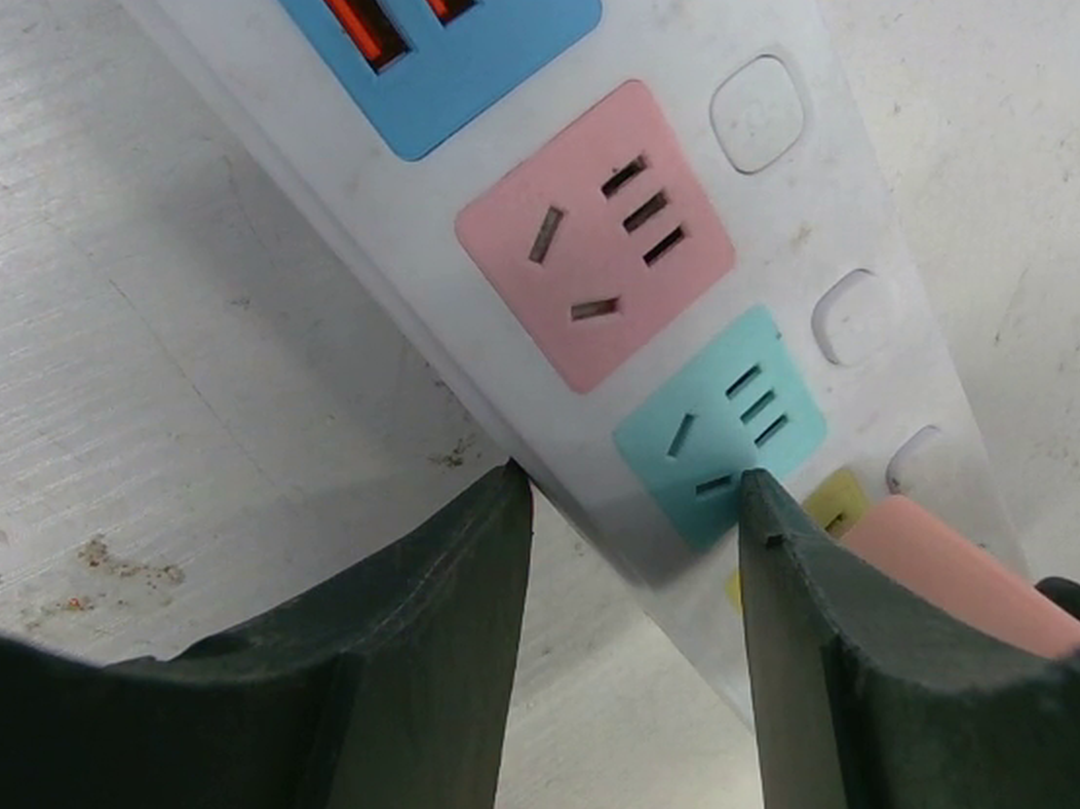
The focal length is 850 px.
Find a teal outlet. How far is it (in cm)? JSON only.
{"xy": [722, 423], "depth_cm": 14.2}
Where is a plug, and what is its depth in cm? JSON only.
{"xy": [950, 562], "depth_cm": 13.7}
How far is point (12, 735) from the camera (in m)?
0.036
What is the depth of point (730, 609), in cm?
15.9
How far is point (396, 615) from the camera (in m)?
0.082
